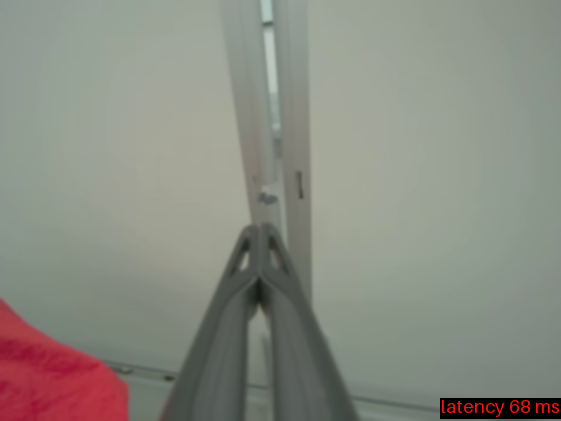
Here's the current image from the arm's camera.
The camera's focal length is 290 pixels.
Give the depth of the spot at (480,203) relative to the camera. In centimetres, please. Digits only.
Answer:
32.5
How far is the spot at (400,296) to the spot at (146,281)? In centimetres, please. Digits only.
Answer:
36.6
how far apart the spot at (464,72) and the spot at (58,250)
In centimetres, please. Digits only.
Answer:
58.0
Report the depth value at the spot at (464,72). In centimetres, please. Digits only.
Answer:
27.2
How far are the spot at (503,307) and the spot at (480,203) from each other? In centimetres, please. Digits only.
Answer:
15.5
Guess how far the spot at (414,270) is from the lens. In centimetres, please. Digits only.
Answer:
37.3
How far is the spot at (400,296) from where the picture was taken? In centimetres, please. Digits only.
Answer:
39.4
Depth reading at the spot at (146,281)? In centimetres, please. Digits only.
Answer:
43.5
